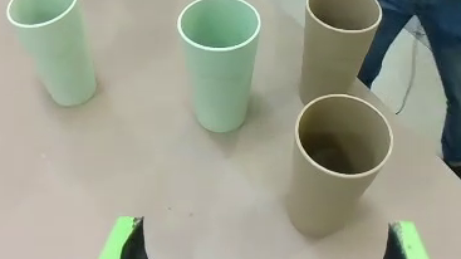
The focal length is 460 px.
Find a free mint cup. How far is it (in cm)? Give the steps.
Position in the image: (219, 25)
Edge pixels: (187, 70), (255, 57)
Size in the image = √((255 - 187)² + (70 - 57)²) = 69 px
Physical size ≈ 7.6 cm
Depth = focal length × physical size / size in the image = 460 × 7.6 / 69 = 50.7 cm
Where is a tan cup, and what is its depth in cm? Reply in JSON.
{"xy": [344, 138], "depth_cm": 44.8}
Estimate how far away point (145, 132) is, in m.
0.584
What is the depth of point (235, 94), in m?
0.518
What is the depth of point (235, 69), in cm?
48.3
